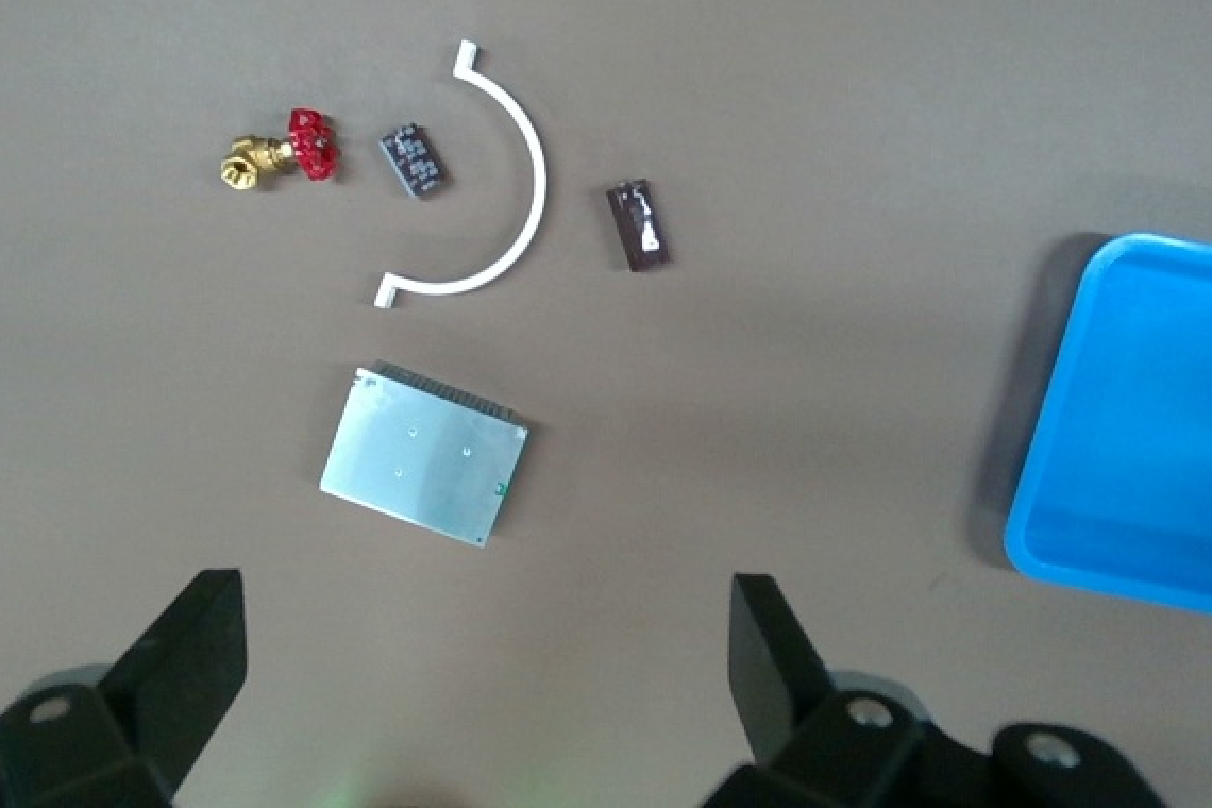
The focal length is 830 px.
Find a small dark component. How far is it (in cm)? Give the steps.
Pixel: (632, 207)
Endpoints: (625, 181), (650, 267)
Apparent span = √((650 - 625)² + (267 - 181)²) = 90 px
Physical span ≈ 6.3 cm
Distance = focal length × physical span / apparent span = 830 × 6.3 / 90 = 58.1 cm
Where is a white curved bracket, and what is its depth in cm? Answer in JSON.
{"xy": [462, 73], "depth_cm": 56.9}
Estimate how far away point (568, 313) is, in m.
0.616
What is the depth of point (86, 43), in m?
0.593
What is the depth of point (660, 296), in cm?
61.2
